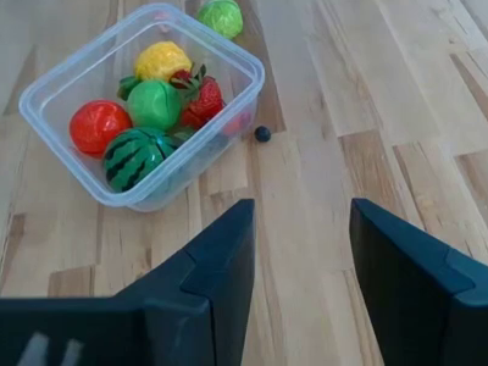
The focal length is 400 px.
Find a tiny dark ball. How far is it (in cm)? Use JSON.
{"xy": [260, 133], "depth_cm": 37.9}
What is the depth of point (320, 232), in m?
0.33
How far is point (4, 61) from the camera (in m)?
0.49
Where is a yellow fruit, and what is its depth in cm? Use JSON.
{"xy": [162, 59], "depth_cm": 39.2}
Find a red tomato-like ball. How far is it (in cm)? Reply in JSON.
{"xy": [100, 120], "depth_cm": 35.1}
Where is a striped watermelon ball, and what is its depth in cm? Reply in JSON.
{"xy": [142, 147], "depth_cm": 32.6}
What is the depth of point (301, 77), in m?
0.42
